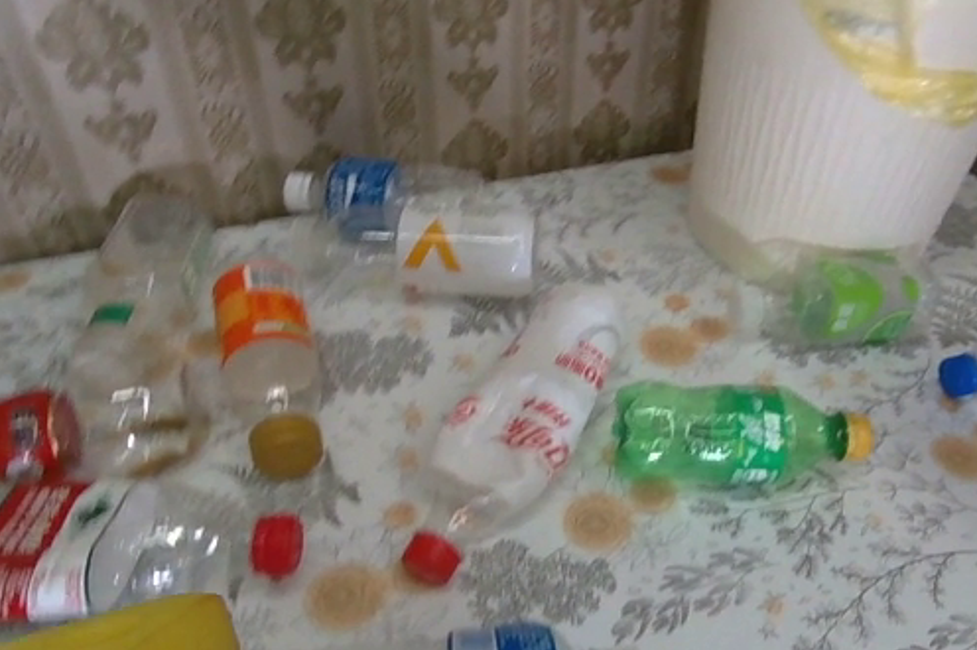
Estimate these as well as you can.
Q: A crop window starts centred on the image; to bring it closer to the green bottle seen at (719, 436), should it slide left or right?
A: Right
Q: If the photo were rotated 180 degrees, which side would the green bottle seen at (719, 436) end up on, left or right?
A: Left
